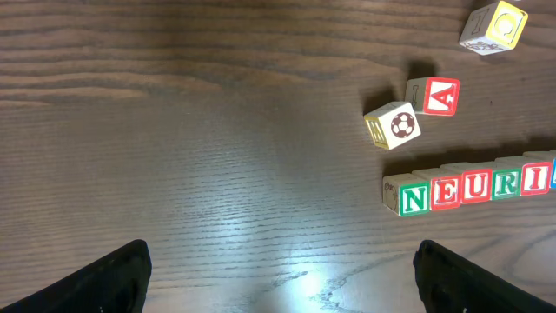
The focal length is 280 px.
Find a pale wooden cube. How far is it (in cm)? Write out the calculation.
Position in the image: (431, 91)
Opposite edges: (430, 114), (434, 76)
Span in the image = √((434 - 430)² + (114 - 76)²) = 38 px
Physical span ≈ 3.0 cm
Distance from the camera = focal length × physical span / span in the image = 280 × 3.0 / 38 = 22.1 cm
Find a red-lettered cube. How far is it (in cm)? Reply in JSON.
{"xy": [475, 190], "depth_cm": 24.9}
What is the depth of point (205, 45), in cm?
23.1
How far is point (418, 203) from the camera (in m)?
0.244
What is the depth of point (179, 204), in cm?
25.1
